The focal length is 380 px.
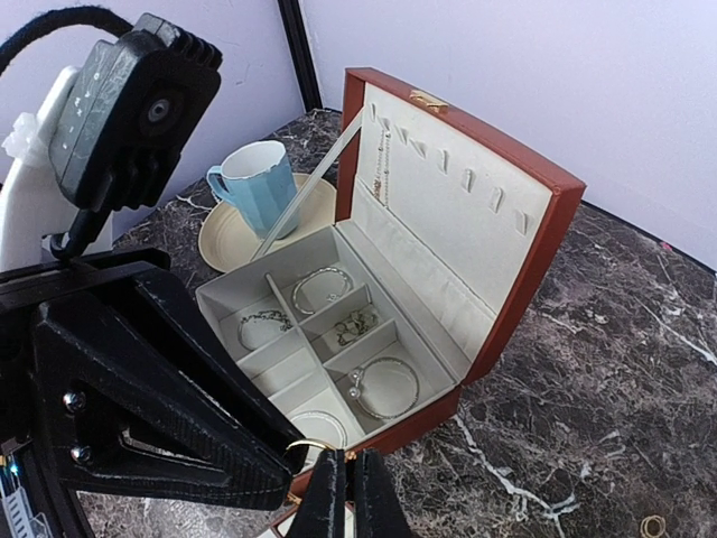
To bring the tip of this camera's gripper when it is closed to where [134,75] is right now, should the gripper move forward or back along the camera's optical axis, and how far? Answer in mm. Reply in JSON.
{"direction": "back", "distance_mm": 22}

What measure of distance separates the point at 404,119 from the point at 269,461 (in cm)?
26.4

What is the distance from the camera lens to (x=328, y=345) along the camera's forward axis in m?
0.380

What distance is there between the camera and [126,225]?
0.623 meters

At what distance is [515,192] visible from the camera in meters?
0.207

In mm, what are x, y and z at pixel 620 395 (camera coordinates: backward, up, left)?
(-290, -120, -260)

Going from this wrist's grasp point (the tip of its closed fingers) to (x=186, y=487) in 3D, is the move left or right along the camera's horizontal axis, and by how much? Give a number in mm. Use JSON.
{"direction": "left", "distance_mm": 45}

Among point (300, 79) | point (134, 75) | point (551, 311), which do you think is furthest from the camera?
point (300, 79)

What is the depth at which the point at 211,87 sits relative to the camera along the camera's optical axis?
0.093 metres

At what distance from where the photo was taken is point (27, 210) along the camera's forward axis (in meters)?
0.086

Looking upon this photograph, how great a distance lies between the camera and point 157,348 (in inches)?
4.28

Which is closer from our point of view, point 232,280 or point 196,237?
point 232,280

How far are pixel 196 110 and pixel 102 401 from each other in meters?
0.088

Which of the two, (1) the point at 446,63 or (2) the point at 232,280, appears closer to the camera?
(2) the point at 232,280

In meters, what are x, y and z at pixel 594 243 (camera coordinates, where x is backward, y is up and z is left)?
(-0.413, 0.032, -0.309)

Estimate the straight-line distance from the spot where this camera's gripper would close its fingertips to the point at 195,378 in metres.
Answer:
0.051

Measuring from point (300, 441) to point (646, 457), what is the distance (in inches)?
13.37

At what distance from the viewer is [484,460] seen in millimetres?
284

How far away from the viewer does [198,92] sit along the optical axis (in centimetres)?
9.0

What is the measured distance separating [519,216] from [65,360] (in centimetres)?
22.2

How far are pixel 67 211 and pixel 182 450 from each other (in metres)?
0.082

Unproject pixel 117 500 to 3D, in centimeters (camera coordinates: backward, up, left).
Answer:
(-29.4, -23.5, 23.6)

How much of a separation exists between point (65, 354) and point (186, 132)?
6.8 cm

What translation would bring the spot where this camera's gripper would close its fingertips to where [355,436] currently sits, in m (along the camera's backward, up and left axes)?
(-0.219, -0.093, -0.007)

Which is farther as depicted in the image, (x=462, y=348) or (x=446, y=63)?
(x=446, y=63)

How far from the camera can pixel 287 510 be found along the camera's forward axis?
11.03 inches

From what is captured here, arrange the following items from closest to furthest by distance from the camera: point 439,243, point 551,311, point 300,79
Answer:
point 439,243, point 551,311, point 300,79
